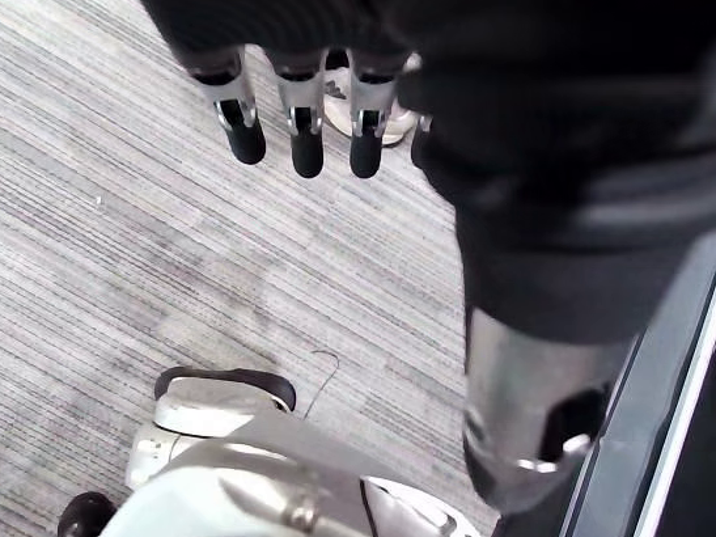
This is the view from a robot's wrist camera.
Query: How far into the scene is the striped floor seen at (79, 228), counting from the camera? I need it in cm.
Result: 54.1 cm.
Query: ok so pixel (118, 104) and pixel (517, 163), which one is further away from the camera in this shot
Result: Pixel (118, 104).
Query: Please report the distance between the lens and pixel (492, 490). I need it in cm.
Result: 10.9 cm.
